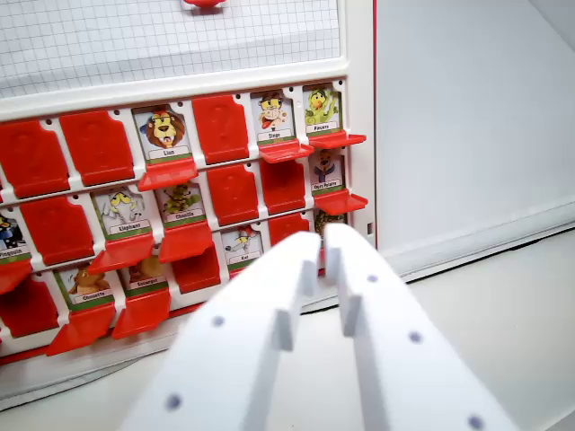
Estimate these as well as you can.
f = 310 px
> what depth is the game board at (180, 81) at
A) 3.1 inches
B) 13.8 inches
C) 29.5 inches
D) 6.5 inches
D)
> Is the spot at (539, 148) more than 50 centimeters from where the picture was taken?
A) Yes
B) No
B)
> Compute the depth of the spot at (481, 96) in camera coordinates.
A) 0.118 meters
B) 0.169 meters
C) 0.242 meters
C)
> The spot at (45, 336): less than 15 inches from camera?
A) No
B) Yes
B)
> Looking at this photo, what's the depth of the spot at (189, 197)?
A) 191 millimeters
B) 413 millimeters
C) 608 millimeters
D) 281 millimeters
A)
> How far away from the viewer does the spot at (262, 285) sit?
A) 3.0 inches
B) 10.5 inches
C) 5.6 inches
A)
